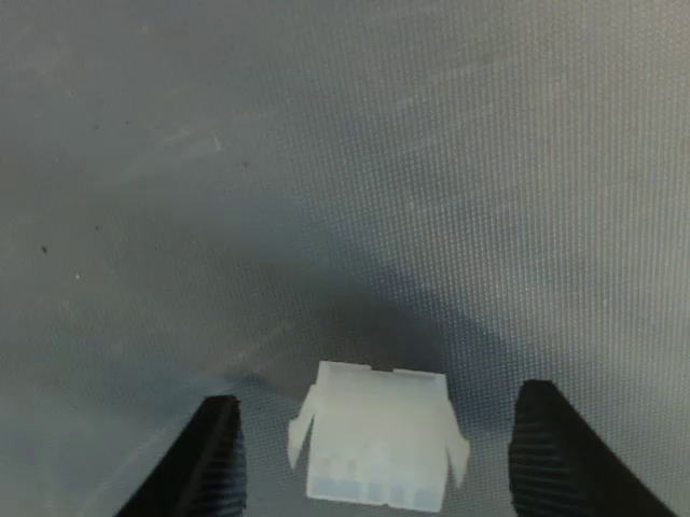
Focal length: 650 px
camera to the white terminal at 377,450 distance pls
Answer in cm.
10.7 centimeters.

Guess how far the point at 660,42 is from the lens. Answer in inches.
3.8 inches.

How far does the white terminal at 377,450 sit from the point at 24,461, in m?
0.085 meters.

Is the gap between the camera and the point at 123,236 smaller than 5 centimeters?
No.

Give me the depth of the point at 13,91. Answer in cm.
10.8 centimeters.

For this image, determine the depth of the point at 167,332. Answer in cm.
12.6 centimeters.

